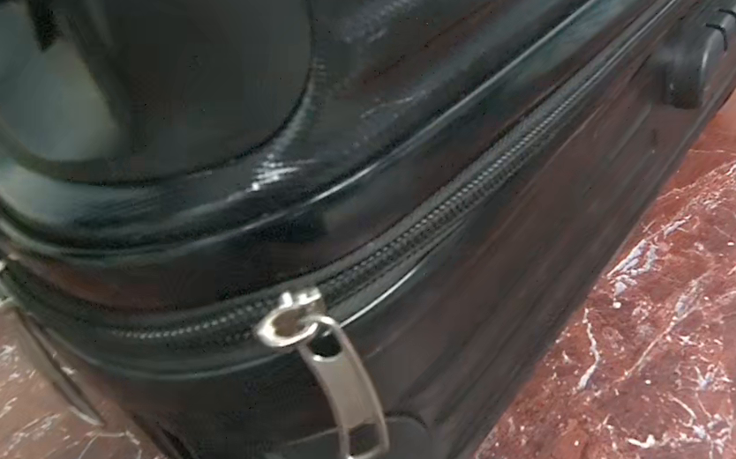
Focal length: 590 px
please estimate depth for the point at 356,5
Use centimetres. 11 cm
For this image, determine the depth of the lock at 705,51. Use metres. 0.23 m
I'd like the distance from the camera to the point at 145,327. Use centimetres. 13 cm
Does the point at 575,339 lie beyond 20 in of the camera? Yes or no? No
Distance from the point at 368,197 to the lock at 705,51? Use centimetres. 19 cm
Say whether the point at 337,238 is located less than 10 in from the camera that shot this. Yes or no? Yes
